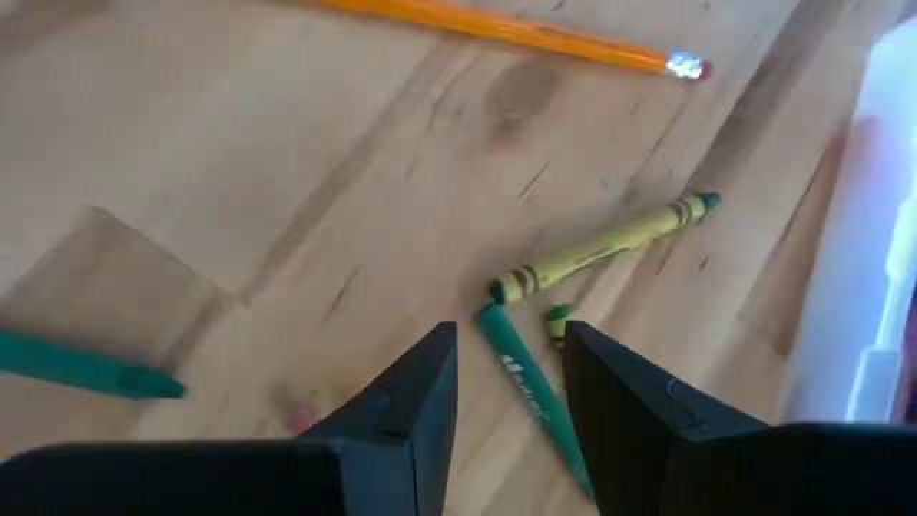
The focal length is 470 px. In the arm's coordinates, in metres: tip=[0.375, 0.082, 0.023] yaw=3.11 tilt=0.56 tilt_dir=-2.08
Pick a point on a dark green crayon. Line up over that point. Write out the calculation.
Dark green crayon: pixel (529, 390)
Where the gripper would land: (475, 334)
Gap right in the image ≈ 0.018 m
Gap up in the image ≈ -0.017 m
Image right, in the arm's axes = (cos(yaw), sin(yaw)) = (cos(3.11), sin(3.11)) = (-1.000, 0.032)
Image up, in the arm's axes = (-sin(yaw), cos(yaw)) = (-0.032, -1.000)
Move = gap right × image right + gap up × image up = 0.018 × (-1.000, 0.032) + (-0.017) × (-0.032, -1.000) = (-0.017, 0.018) m
Goal = tip + move = (0.375, 0.082) + (-0.017, 0.018) = (0.358, 0.100) m
Distance to move = √((-0.017)² + 0.018²) = 0.025 m
Lined up to begin with (within 0.02 m)? 0.025 ≥ 0.02, so no
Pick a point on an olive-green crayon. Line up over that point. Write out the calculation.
Olive-green crayon: pixel (609, 247)
Where the gripper would land: (475, 334)
Gap right in the image ≈ 0.045 m
Gap up in the image ≈ 0.027 m
Image right, in the arm's axes = (cos(yaw), sin(yaw)) = (cos(3.11), sin(3.11)) = (-1.000, 0.032)
Image up, in the arm's axes = (-sin(yaw), cos(yaw)) = (-0.032, -1.000)
Move = gap right × image right + gap up × image up = 0.045 × (-1.000, 0.032) + 0.027 × (-0.032, -1.000) = (-0.046, -0.026) m
Goal = tip + move = (0.375, 0.082) + (-0.046, -0.026) = (0.329, 0.056) m
Distance to move = √((-0.046)² + (-0.026)²) = 0.053 m
Lined up to begin with (within 0.02 m)? 0.053 ≥ 0.02, so no
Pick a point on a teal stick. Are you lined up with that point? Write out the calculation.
Teal stick: pixel (86, 367)
Where the gripper would land: (475, 334)
Gap right in the image ≈ -0.096 m
Gap up in the image ≈ -0.007 m
Image right, in the arm's axes = (cos(yaw), sin(yaw)) = (cos(3.11), sin(3.11)) = (-1.000, 0.032)
Image up, in the arm's axes = (-sin(yaw), cos(yaw)) = (-0.032, -1.000)
Move = gap right × image right + gap up × image up = -0.096 × (-1.000, 0.032) + (-0.007) × (-0.032, -1.000) = (0.096, 0.004) m
Goal = tip + move = (0.375, 0.082) + (0.096, 0.004) = (0.471, 0.086) m
Distance to move = √(0.096² + 0.004²) = 0.096 m
Lined up (within 0.02 m)? 0.096 ≥ 0.02, so no
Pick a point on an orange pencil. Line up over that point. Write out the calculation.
Orange pencil: pixel (493, 23)
Where the gripper would land: (475, 334)
Gap right in the image ≈ 0.004 m
Gap up in the image ≈ 0.095 m
Image right, in the arm's axes = (cos(yaw), sin(yaw)) = (cos(3.11), sin(3.11)) = (-1.000, 0.032)
Image up, in the arm's axes = (-sin(yaw), cos(yaw)) = (-0.032, -1.000)
Move = gap right × image right + gap up × image up = 0.004 × (-1.000, 0.032) + 0.095 × (-0.032, -1.000) = (-0.007, -0.095) m
Goal = tip + move = (0.375, 0.082) + (-0.007, -0.095) = (0.368, -0.013) m
Distance to move = √((-0.007)² + (-0.095)²) = 0.095 m
Lined up to begin with (within 0.02 m)? 0.095 ≥ 0.02, so no
